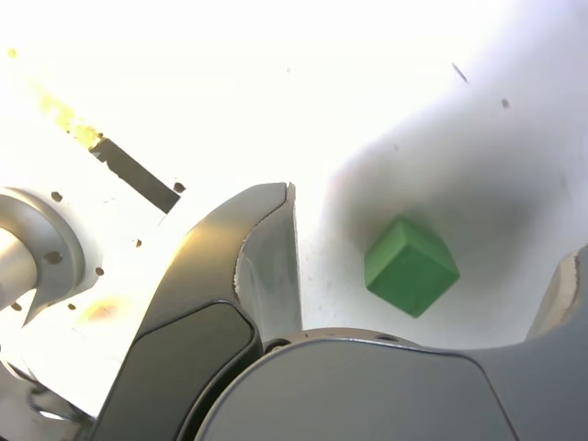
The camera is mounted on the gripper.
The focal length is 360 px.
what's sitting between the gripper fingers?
A green cube.

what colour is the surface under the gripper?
The surface is white.

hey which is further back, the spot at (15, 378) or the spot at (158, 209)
The spot at (15, 378).

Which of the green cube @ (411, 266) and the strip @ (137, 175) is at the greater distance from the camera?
The strip.

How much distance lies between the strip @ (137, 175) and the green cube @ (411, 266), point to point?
195 mm.

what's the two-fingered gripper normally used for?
Grasping and holding objects.

